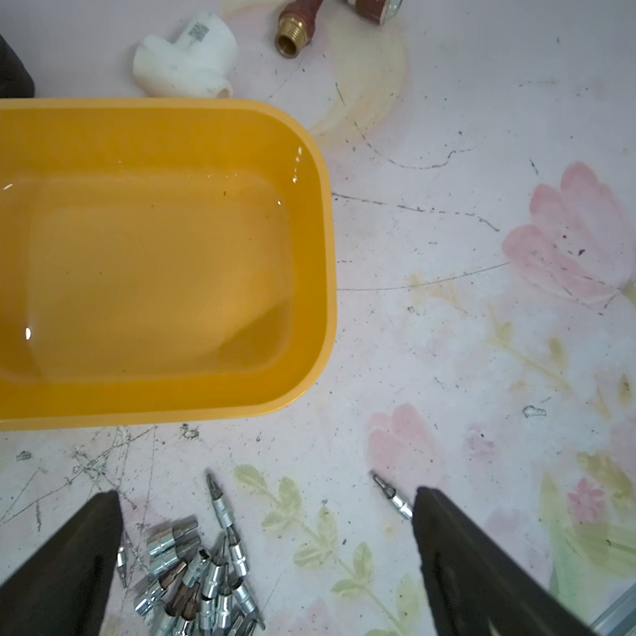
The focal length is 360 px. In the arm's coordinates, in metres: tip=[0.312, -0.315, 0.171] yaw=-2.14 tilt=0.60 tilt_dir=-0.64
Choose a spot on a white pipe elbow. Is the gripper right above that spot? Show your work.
White pipe elbow: at (182, 55)
Spot straight below the gripper: (257, 418)
Error right in the image ≈ -0.049 m
Error up in the image ≈ 0.223 m
Image right, in the arm's axes = (cos(yaw), sin(yaw)) = (cos(-2.14), sin(-2.14)) = (-0.539, -0.842)
Image up, in the arm's axes = (-sin(yaw), cos(yaw)) = (0.842, -0.539)
Move = error right · image right + error up · image up = -0.049 · (-0.539, -0.842) + 0.223 · (0.842, -0.539) = (0.214, -0.079) m
New position = tip + move = (0.312, -0.315) + (0.214, -0.079) = (0.526, -0.394) m
Distance to move = √(0.214² + (-0.079)²) = 0.228 m
Lined up (within 0.02 m)? 0.228 ≥ 0.02, so no
